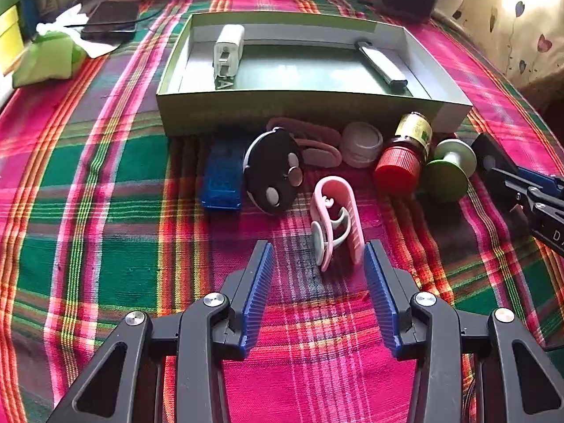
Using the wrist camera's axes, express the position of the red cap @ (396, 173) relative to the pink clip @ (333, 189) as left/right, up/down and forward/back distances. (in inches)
right 1.5 inches, up 0.3 inches, forward 0.2 inches
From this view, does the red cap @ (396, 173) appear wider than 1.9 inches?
nope
